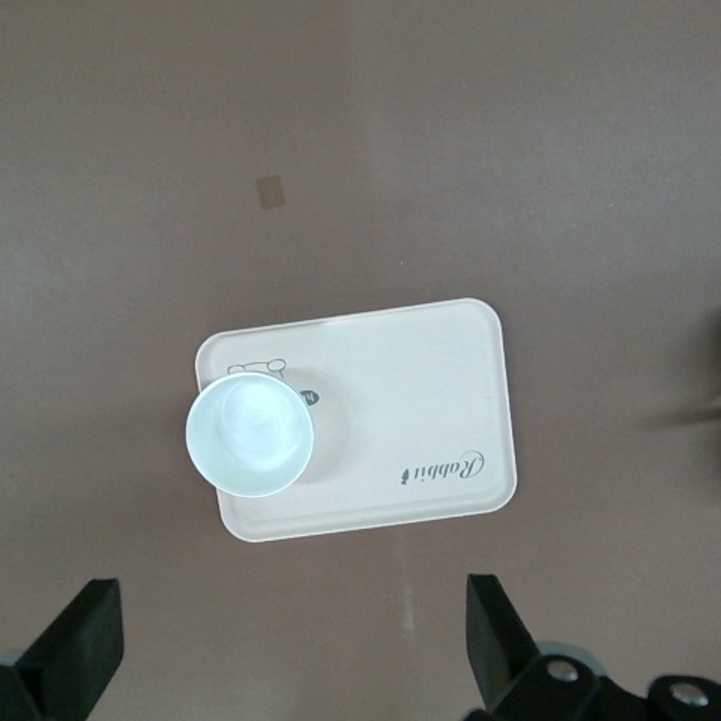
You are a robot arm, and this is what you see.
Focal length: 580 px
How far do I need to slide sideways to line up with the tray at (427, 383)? Right by 103 millimetres
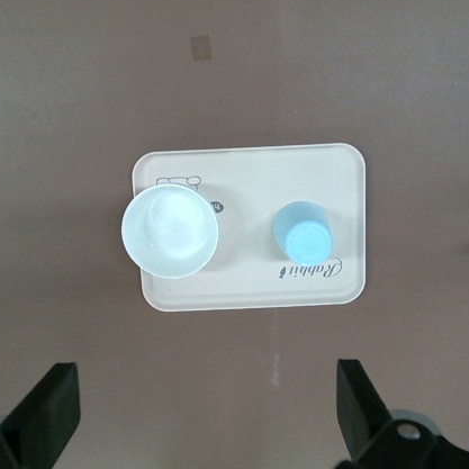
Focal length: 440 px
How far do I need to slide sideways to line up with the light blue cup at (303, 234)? Right by 85 millimetres
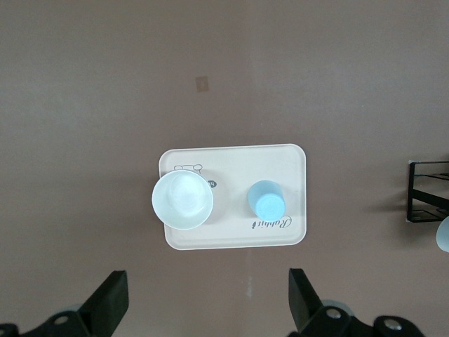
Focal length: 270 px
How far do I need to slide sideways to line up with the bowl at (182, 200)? Left by 82 millimetres
